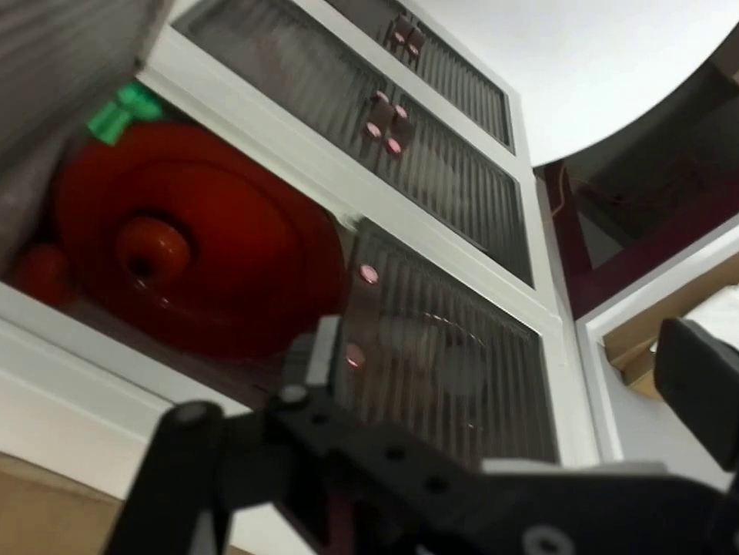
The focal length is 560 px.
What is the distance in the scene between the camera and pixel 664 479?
9.4cm

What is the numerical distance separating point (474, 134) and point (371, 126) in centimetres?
21.1

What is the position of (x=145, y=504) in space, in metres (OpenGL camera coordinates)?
(-0.034, -0.035, -0.088)

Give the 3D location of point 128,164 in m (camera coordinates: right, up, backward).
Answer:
(-0.189, 0.089, -0.454)

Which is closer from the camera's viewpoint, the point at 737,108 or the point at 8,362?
the point at 8,362

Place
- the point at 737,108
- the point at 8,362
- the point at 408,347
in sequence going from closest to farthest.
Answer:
1. the point at 8,362
2. the point at 408,347
3. the point at 737,108

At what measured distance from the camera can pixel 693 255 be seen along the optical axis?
109.3 cm

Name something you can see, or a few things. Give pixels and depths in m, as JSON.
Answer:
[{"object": "red lidded pot", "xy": [230, 224], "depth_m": 0.477}]

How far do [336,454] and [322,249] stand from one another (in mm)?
385

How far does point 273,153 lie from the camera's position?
1.409 feet

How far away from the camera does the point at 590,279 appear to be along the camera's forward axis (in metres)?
1.365

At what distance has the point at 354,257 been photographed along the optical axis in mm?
440

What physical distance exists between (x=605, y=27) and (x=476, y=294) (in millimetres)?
585

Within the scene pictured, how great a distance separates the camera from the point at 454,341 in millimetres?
450

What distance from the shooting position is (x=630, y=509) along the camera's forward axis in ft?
0.285

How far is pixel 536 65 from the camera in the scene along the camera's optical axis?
0.890 m

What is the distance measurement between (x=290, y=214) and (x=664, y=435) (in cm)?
105.4

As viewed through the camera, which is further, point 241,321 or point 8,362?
point 241,321
